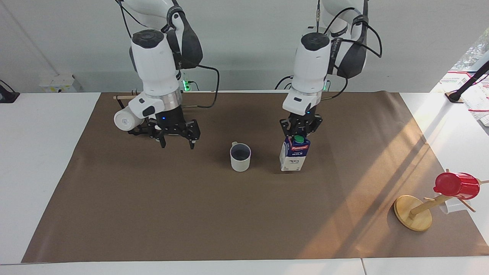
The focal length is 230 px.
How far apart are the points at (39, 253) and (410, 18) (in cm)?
232.6
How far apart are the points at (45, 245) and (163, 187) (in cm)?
41.2
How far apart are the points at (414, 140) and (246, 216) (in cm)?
85.8
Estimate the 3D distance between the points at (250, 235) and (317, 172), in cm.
37.6
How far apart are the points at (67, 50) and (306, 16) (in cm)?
170.2
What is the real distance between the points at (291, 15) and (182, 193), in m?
1.32
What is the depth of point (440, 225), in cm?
86.8
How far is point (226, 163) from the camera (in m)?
0.99
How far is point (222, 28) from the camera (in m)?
1.60
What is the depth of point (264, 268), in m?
0.77
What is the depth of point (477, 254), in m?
0.81
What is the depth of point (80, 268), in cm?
76.0
